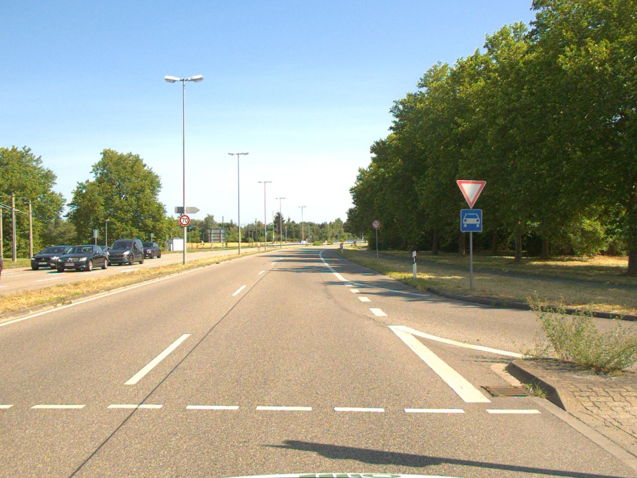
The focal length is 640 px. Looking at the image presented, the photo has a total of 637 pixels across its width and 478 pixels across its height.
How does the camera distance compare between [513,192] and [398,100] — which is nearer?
[513,192]

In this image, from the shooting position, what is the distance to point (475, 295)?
16.6 meters

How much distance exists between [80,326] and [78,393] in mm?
5512

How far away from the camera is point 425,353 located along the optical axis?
8.84 metres

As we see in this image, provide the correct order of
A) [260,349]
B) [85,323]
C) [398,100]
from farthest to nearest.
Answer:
1. [398,100]
2. [85,323]
3. [260,349]

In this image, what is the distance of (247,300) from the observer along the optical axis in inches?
656

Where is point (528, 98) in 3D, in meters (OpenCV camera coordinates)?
(9.81, -6.24, 30.06)

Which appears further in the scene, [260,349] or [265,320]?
[265,320]

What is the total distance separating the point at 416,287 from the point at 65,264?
21183mm

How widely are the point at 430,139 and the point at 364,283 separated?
23512 millimetres

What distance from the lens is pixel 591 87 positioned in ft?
105

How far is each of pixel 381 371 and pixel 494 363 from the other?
4.97ft

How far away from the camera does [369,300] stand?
16.7 metres

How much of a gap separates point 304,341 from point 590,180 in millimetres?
27601

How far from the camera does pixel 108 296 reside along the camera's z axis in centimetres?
1777

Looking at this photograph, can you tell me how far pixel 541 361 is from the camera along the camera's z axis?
7.67 meters

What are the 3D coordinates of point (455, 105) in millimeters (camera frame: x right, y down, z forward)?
(9536, -8846, 44688)

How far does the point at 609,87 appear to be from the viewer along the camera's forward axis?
28499 millimetres

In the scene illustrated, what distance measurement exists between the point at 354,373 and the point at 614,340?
292 cm

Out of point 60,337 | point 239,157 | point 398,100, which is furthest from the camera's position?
point 239,157

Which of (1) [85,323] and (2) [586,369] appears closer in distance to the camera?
(2) [586,369]

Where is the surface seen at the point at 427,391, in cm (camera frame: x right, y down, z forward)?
(111, 149, 659)

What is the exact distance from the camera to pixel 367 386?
684 cm
